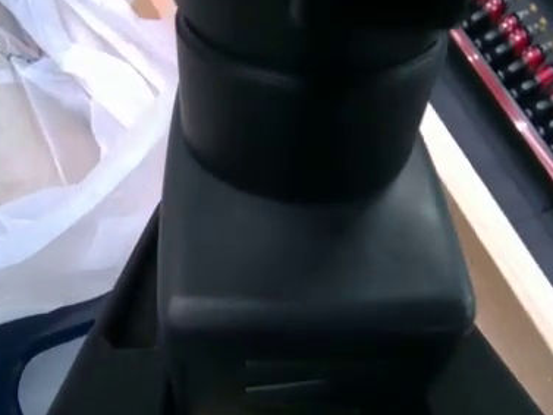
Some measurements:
[INFO] the spot at (x=40, y=75) distance to camera: 28.3 cm.
[INFO] farther item, the spot at (x=151, y=390) vs the spot at (x=515, y=302): The spot at (x=515, y=302).
[INFO] greater camera distance (the spot at (x=505, y=330), the spot at (x=395, y=179)): The spot at (x=505, y=330).
[INFO] 3D dist the spot at (x=151, y=390) to the spot at (x=96, y=345): 1.3 cm.
